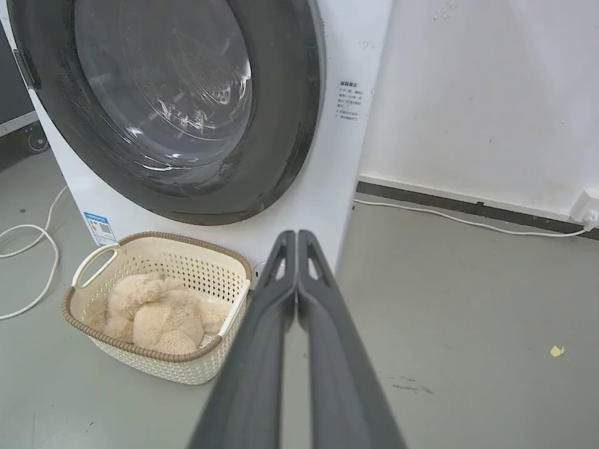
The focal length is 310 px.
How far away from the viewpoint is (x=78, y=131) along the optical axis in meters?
0.500

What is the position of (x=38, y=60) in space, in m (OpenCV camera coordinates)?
(-0.406, -0.256, 0.447)

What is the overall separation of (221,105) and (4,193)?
3.336 feet

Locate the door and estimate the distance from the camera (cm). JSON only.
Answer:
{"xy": [291, 113], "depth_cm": 37.3}

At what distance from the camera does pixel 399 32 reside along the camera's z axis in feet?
2.528

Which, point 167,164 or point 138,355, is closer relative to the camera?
point 138,355

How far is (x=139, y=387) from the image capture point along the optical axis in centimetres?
54.4

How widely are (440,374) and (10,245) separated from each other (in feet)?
3.626

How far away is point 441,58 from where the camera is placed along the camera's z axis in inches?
30.76

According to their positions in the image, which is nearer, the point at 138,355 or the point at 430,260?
the point at 138,355

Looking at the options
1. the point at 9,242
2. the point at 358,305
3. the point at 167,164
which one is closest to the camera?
the point at 167,164

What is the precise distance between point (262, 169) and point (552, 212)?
38.01 inches

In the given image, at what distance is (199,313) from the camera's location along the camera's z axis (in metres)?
0.582

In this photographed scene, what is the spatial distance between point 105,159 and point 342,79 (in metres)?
0.421

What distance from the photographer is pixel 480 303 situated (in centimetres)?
74.8

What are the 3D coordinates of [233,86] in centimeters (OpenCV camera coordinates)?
(-9.9, -20.8, 45.7)

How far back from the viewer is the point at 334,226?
51.2 centimetres

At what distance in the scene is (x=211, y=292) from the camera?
26.95 inches
